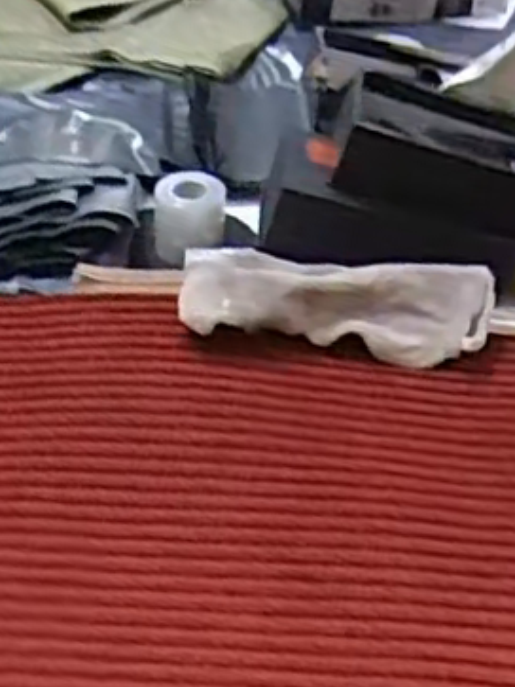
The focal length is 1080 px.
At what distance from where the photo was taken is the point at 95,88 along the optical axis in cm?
130.6

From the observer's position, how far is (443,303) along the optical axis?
94.0 centimetres

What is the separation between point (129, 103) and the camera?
1312mm

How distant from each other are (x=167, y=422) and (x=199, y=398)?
0.04 meters

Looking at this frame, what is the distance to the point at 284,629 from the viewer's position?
0.72 m

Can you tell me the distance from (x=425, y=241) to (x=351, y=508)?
29.9cm

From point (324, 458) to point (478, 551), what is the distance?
0.447 feet

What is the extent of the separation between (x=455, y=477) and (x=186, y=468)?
0.677ft

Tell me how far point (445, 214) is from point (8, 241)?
0.40 m

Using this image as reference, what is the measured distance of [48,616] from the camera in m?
0.72

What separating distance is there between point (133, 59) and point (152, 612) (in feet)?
2.60

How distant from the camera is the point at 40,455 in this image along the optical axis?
83.1 cm

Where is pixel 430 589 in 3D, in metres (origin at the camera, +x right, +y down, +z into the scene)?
(0.120, 0.172, 0.750)

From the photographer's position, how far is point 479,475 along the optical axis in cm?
84.6

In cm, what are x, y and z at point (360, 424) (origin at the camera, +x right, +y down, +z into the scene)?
(8.1, 6.6, 87.4)

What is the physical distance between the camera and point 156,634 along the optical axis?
71.1cm

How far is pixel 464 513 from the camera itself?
81.1 centimetres

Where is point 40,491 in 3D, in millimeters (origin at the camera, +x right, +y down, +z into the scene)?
(-165, 112, 806)
